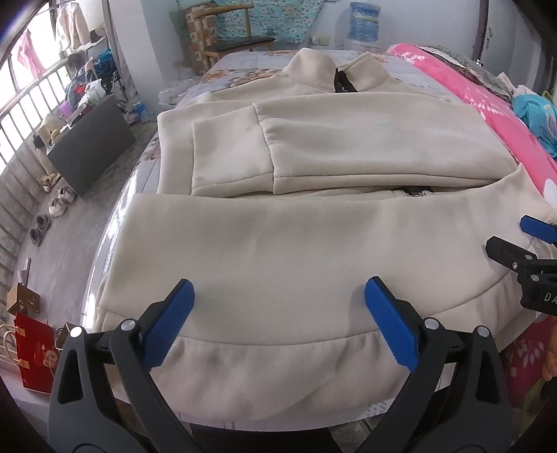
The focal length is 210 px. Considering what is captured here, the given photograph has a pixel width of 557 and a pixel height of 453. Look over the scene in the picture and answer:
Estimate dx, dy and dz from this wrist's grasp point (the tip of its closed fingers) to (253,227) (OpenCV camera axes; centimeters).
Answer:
(-1.6, -3.2, 0.1)

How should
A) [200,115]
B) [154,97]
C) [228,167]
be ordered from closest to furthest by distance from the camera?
[228,167], [200,115], [154,97]

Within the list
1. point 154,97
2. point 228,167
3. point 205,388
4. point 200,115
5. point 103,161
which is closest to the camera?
point 205,388

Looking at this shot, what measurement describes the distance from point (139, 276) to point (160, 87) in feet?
5.623

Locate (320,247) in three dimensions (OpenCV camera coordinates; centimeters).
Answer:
(2.4, 1.5, 12.6)

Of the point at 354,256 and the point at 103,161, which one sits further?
the point at 103,161

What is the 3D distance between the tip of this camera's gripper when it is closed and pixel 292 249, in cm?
2.1

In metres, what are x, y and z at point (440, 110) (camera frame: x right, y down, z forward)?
(0.230, -0.160, 0.212)

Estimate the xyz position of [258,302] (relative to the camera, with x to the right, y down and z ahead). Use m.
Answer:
(-0.012, 0.044, 0.113)

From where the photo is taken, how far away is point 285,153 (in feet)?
0.501

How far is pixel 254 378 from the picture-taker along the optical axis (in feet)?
0.302

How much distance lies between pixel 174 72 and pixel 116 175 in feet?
3.257

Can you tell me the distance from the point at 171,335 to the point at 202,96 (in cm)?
28.9

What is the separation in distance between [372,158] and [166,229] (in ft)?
0.536

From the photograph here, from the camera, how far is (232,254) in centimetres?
12.5

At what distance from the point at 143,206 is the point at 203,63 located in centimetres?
182.5

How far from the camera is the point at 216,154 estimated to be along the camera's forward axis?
0.173 m

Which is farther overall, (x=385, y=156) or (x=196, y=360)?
(x=385, y=156)

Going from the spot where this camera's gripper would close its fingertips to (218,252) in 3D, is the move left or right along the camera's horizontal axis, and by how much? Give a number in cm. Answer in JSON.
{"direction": "left", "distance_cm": 3.7}

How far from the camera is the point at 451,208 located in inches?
5.12

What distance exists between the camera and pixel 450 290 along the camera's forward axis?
100 mm

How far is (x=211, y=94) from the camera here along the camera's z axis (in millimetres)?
249

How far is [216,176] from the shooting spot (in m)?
0.150

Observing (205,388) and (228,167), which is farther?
(228,167)

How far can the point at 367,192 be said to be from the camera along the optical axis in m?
0.151

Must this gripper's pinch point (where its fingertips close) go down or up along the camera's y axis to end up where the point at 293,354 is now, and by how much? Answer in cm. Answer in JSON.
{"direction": "down", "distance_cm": 3.5}

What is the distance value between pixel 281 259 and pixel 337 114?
17.1 cm
